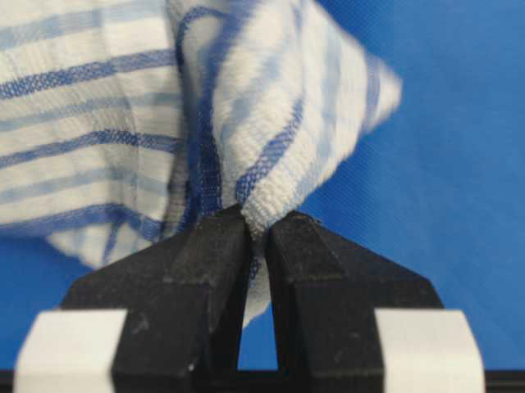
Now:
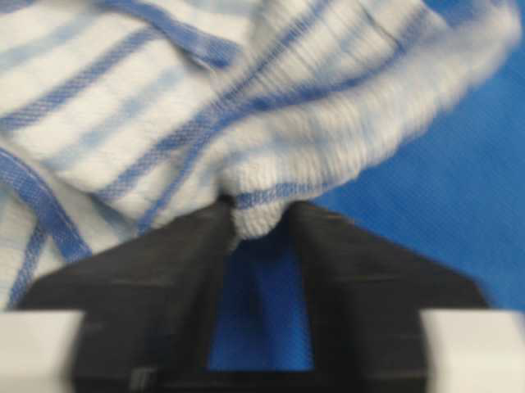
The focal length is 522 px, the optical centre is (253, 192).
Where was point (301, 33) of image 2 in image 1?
out of view
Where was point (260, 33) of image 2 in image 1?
out of view
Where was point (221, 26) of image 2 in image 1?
out of view
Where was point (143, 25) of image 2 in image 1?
out of view
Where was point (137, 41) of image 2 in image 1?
out of view
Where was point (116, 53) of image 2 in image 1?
out of view
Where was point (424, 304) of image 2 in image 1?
on the gripper
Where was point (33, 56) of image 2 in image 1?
out of view
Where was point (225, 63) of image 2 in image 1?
out of view
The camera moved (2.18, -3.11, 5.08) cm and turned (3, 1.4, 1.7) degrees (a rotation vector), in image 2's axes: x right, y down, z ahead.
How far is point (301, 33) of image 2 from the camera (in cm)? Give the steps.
Same point in image 1: out of view, so can't triangulate
Depth by eye ≈ 14.9 cm
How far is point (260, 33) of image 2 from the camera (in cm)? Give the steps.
Same point in image 1: out of view, so can't triangulate
Depth by eye ≈ 15.1 cm
